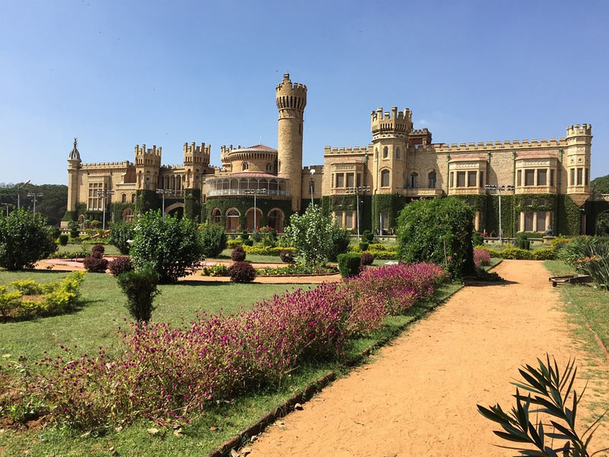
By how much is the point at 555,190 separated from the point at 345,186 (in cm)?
1924

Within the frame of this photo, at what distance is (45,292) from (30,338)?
13.7ft

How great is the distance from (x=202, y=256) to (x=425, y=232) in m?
8.47

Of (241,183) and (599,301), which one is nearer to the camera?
(599,301)

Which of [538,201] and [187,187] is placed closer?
[538,201]

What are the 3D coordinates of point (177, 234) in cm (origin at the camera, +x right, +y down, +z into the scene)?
(-432, 19, 1567)

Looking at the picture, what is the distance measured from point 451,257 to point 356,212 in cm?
3044

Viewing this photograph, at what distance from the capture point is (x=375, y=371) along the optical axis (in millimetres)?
6934

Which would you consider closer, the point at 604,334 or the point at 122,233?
the point at 604,334

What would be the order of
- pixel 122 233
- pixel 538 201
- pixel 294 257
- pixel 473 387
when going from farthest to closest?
pixel 538 201
pixel 122 233
pixel 294 257
pixel 473 387

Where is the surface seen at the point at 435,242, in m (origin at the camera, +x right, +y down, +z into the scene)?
(4.99, 0.54, 17.56)

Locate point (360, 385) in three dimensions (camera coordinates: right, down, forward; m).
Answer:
(0.77, 2.17, 6.34)

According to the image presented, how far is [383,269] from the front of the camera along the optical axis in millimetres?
13391

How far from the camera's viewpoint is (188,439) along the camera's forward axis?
4.44m

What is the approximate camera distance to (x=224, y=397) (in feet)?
17.9

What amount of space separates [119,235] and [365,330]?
76.0 feet

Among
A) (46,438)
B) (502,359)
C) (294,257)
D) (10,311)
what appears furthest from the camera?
(294,257)

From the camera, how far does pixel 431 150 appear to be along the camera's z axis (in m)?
45.7

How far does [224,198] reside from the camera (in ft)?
168

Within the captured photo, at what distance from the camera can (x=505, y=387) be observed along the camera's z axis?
6.29m

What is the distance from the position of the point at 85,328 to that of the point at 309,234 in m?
13.3

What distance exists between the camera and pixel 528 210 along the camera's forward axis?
40781mm

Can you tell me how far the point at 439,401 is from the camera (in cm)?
585
